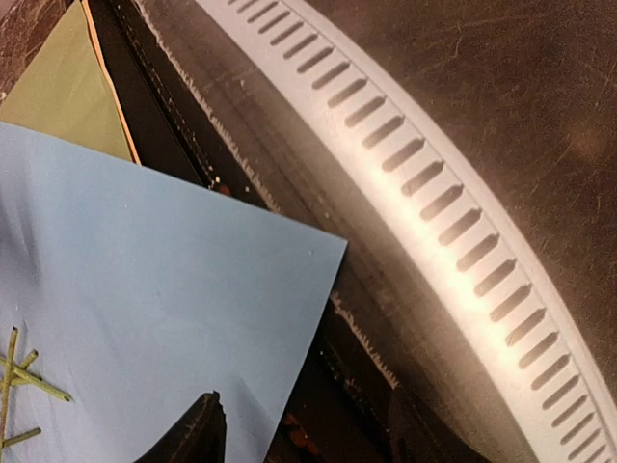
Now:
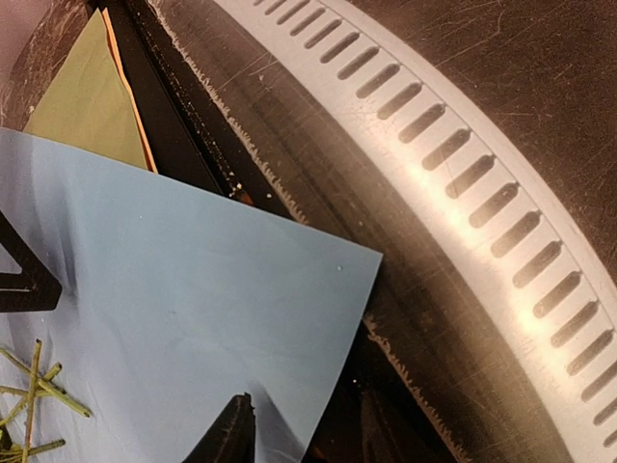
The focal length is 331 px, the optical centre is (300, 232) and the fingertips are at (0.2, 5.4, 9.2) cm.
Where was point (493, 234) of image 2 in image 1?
[440, 227]
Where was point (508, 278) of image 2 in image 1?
[452, 263]
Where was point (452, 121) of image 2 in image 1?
[409, 131]
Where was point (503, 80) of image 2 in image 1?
[456, 97]
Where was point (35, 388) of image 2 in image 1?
[10, 376]
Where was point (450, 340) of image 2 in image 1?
[404, 314]
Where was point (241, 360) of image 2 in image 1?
[220, 337]
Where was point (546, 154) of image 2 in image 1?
[488, 163]
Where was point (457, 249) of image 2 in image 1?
[409, 238]
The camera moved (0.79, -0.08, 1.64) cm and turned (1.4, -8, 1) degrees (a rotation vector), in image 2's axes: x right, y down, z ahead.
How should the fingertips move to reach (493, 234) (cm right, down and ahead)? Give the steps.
In image 1: (440, 227)
Lens distortion: too large to triangulate
Depth ≈ 8.2 cm
Right of the camera ≈ 5.4 cm
Down from the camera ≈ 0.1 cm
From the fingertips = (right, down, depth) - fingertips = (5.4, 0.1, 8.2) - (0.2, 5.4, 9.2) = (5.2, -5.3, -1.0) cm
Would the fingertips close on that exact spot? no
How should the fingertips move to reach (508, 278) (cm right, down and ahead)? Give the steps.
In image 1: (452, 263)
Lens distortion: too large to triangulate
Depth ≈ 7.8 cm
Right of the camera ≈ 5.8 cm
Down from the camera ≈ 1.3 cm
From the fingertips = (right, down, depth) - fingertips = (5.8, 1.3, 7.8) - (0.2, 5.4, 9.2) = (5.6, -4.1, -1.4) cm
Would the fingertips close on that exact spot? no
